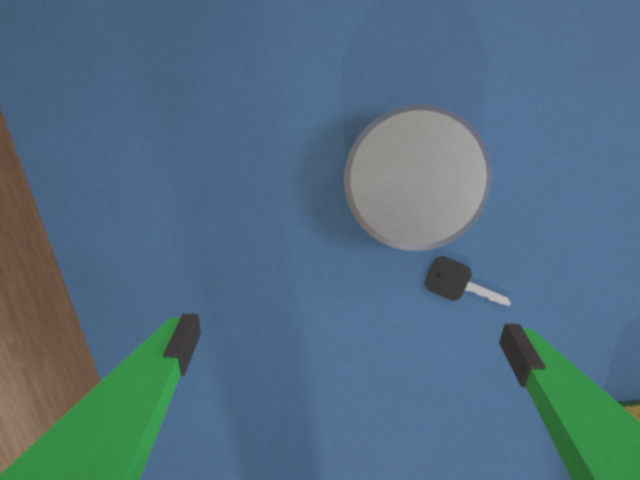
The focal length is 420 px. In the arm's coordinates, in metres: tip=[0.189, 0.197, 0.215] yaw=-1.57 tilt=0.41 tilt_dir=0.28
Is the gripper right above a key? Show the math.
Key: at (456, 281)
Spot straight below the gripper: (362, 255)
Offset right in the picture ≈ 0.062 m
Offset up in the picture ≈ -0.014 m
Picture right, in the arm's axes = (cos(yaw), sin(yaw)) = (cos(-1.57), sin(-1.57)) = (0.001, -1.000)
Picture up, in the arm's axes = (-sin(yaw), cos(yaw)) = (1.000, 0.001)
Move = offset right · picture right + offset up · picture up = 0.062 · (0.001, -1.000) + (-0.014) · (1.000, 0.001) = (-0.014, -0.062) m
Goal = tip + move = (0.189, 0.197) + (-0.014, -0.062) = (0.175, 0.135) m
Length of the move = √((-0.014)² + (-0.062)²) = 0.064 m
Lined up (within 0.02 m)? 0.064 ≥ 0.02, so no
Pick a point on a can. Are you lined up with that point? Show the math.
Can: at (418, 177)
Spot straight below the gripper: (362, 255)
Offset right in the picture ≈ 0.031 m
Offset up in the picture ≈ 0.052 m
Picture right, in the arm's axes = (cos(yaw), sin(yaw)) = (cos(-1.57), sin(-1.57)) = (0.001, -1.000)
Picture up, in the arm's axes = (-sin(yaw), cos(yaw)) = (1.000, 0.001)
Move = offset right · picture right + offset up · picture up = 0.031 · (0.001, -1.000) + 0.052 · (1.000, 0.001) = (0.052, -0.031) m
Goal = tip + move = (0.189, 0.197) + (0.052, -0.031) = (0.241, 0.166) m
Length of the move = √(0.052² + (-0.031)²) = 0.061 m
Lined up (within 0.02 m)? 0.061 ≥ 0.02, so no
